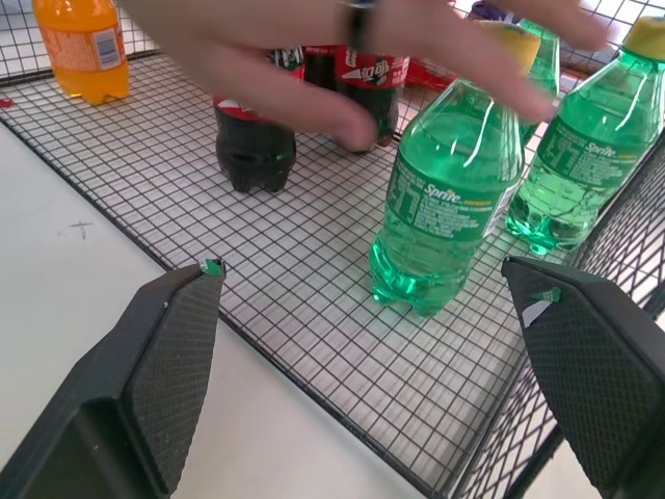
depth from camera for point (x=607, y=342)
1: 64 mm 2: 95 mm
1

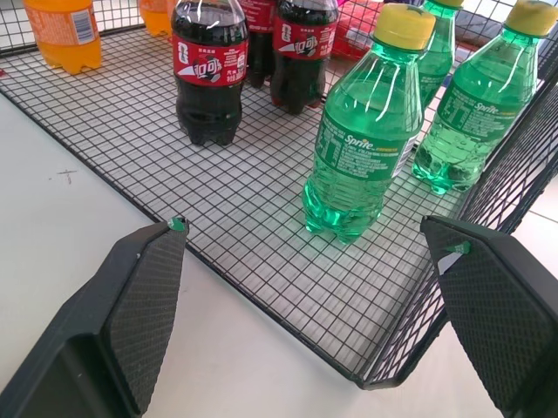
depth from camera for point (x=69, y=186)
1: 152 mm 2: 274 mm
2

